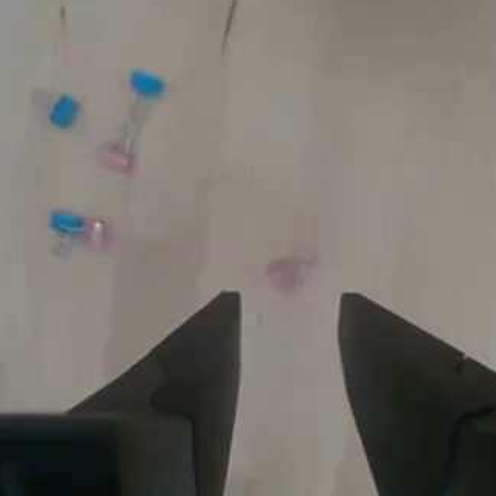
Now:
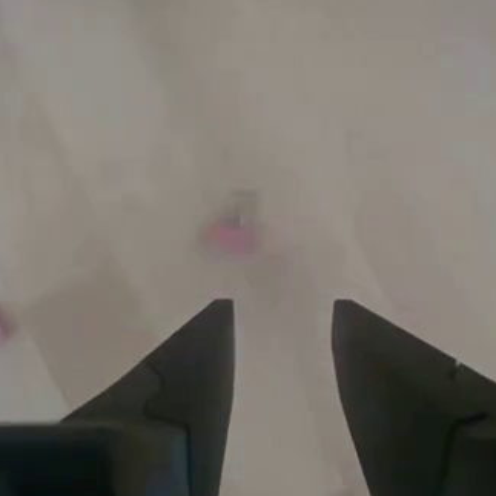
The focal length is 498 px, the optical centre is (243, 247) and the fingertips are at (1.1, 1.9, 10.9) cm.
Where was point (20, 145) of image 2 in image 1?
[191, 131]
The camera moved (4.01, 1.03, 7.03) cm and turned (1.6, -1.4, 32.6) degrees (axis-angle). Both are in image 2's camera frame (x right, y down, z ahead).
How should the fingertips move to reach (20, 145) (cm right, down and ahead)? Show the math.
In image 1: (191, 131)
Lens distortion: small
Corrected for the turn = (191, 131) rotated by (-1.6, 1.4, -32.6) degrees = (153, 188)
Parallax in x = 153 − 20 = 133 px
Pixels from centre = 153 − 243 = -90 px
Depth = (focal length × move right − pixels from centre × move ahead) / parallax = (498 × 4.01 − (-90) × 7.03) / 133 = (1996.98 − (-632.7)) / 133 = 2629.68 / 133 = 19.8 cm
Right of the camera = (x − centre x) × depth / focal length = (20 − 243) × 19.8 / 498 = -8.9 cm
Down from the camera = (y − centre y) × depth / focal length = (145 − 247) × 19.8 / 498 = -4.1 cm
From the fingertips = (right, down, depth) − fingertips = (-8.9, -4.1, 19.8) − (1.1, 1.9, 10.9) = (-10.0, -6.0, 8.9) cm
Would the fingertips close on that exact spot? no
